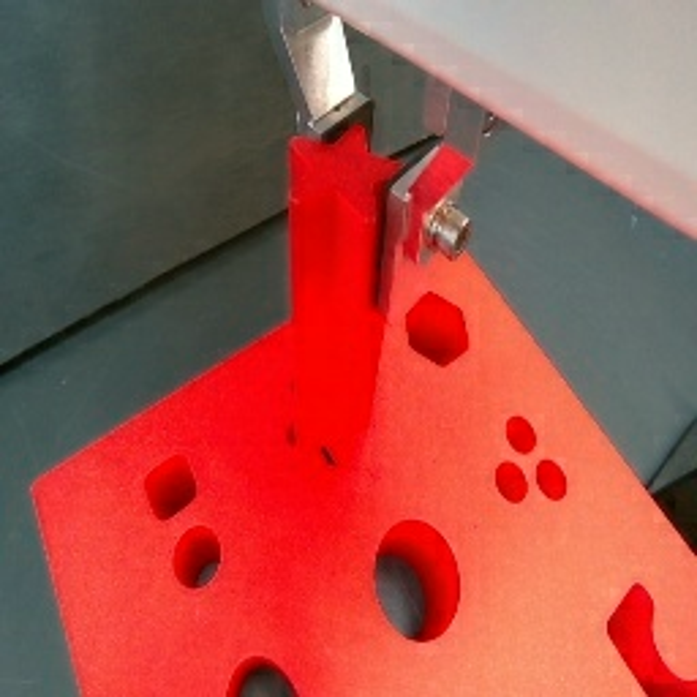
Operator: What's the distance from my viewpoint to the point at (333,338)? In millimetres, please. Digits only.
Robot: 143
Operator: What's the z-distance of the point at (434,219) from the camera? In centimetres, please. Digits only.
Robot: 10.5
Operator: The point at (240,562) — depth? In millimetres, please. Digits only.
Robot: 166
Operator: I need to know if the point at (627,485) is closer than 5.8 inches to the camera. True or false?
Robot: False
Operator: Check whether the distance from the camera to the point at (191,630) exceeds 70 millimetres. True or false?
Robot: True
